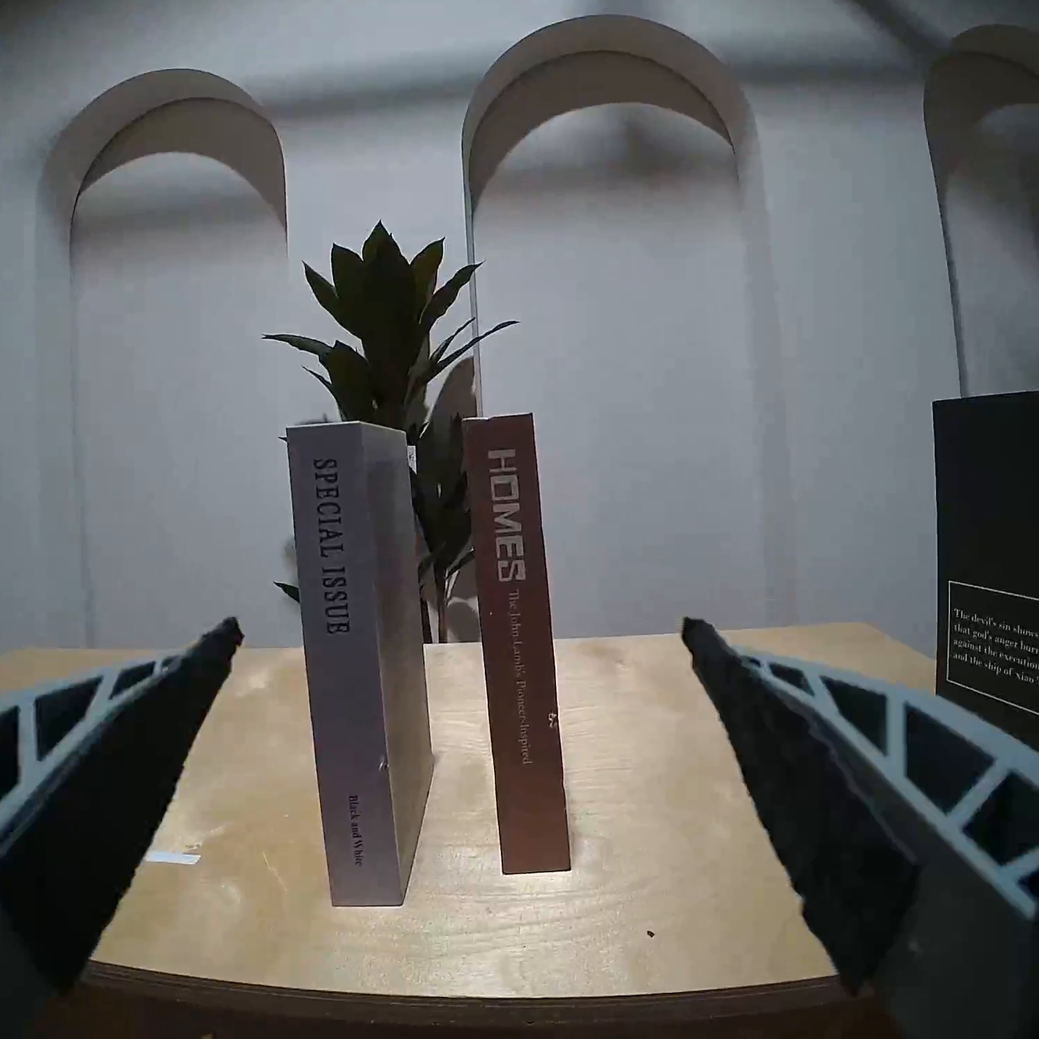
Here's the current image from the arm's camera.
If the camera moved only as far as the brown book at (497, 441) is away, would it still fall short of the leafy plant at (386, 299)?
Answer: yes
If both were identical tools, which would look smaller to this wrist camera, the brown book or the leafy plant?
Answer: the leafy plant
